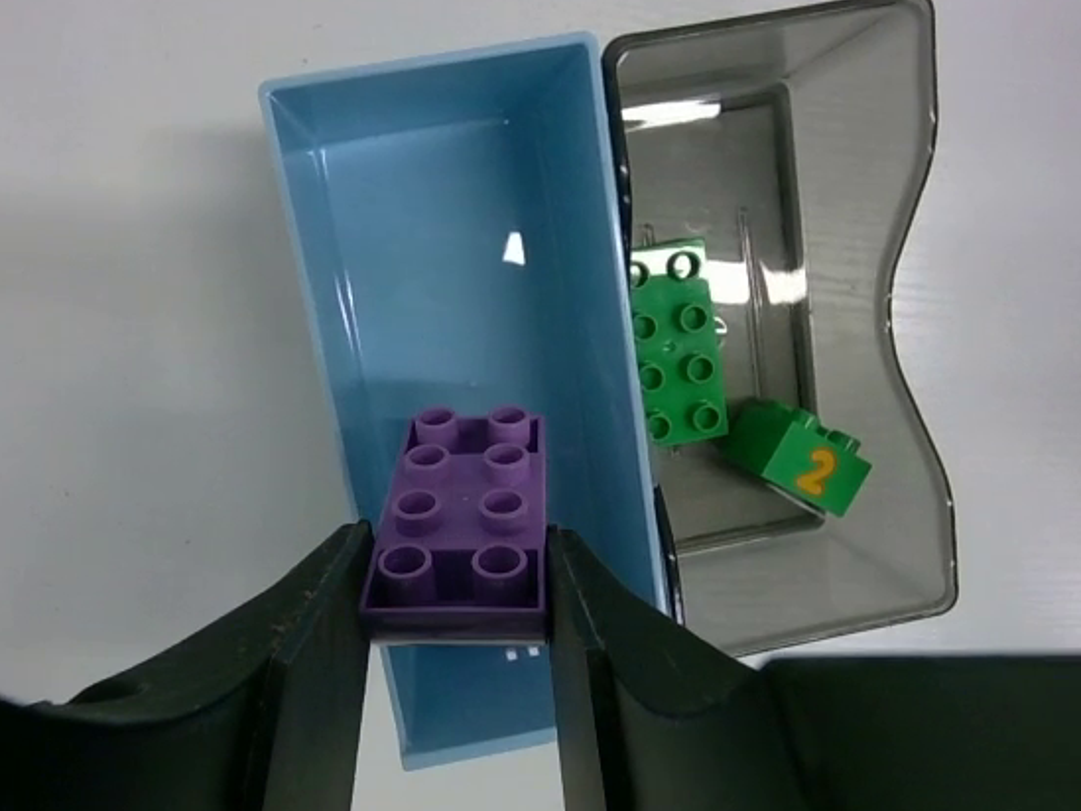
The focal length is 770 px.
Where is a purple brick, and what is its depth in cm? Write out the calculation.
Position in the image: (457, 556)
Endpoints: (381, 523), (544, 523)
Apparent size = 544 − 381 = 163 px
Physical size ≈ 3.0 cm
Depth = focal length × physical size / apparent size = 770 × 3.0 / 163 = 14.2 cm
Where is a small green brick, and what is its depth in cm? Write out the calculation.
Position in the image: (672, 310)
Endpoints: (662, 246), (691, 442)
Apparent size = √((691 − 662)² + (442 − 246)²) = 198 px
Physical size ≈ 6.2 cm
Depth = focal length × physical size / apparent size = 770 × 6.2 / 198 = 24.1 cm
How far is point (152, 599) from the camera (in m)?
0.256
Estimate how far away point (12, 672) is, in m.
0.257
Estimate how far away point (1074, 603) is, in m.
0.286
